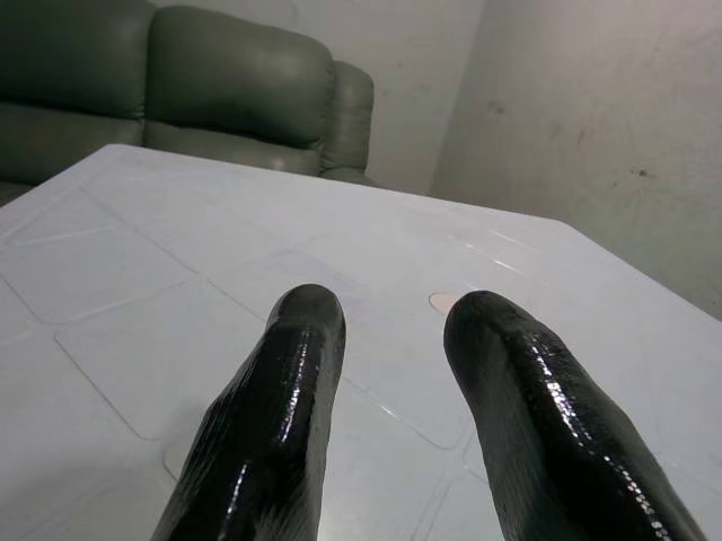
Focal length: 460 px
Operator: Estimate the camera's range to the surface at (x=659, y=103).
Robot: About 92.5 centimetres.
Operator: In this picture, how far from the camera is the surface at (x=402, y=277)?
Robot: Roughly 44.4 centimetres from the viewpoint.
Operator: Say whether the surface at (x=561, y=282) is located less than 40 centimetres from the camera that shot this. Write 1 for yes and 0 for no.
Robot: 0
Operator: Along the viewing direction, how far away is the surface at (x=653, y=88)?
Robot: Around 94.2 centimetres.
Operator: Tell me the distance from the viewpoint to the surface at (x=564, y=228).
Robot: The depth is 82.9 centimetres.
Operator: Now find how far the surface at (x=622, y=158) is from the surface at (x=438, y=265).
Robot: I get 71.5 centimetres.
